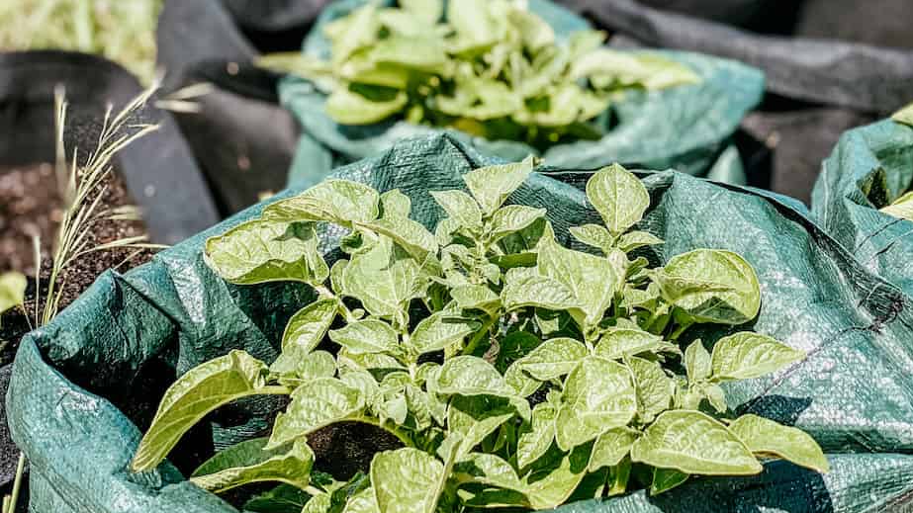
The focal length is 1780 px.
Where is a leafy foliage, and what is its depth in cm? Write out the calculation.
Position in the image: (482, 359)
Endpoints: (164, 396), (800, 354)
Span in the image = √((800 - 164)² + (396 - 354)²) = 637 px
True span ≈ 27.3 cm
Depth = focal length · true span / span in the image = 1780 · 27.3 / 637 = 76.3 cm
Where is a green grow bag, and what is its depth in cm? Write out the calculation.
Position in the image: (629, 128)
Endpoints: (284, 78), (740, 118)
Span in the image = √((740 - 284)² + (118 - 78)²) = 458 px
True span ≈ 28.9 cm
Depth = focal length · true span / span in the image = 1780 · 28.9 / 458 = 112.3 cm
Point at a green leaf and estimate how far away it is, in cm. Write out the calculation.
Position in the image: (197, 402)
Endpoints: (130, 466), (251, 356)
Span in the image = √((251 - 130)² + (466 - 356)²) = 164 px
True span ≈ 6.7 cm
Depth = focal length · true span / span in the image = 1780 · 6.7 / 164 = 72.7 cm
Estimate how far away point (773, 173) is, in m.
1.258
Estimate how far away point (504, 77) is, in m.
1.122
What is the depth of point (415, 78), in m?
1.104
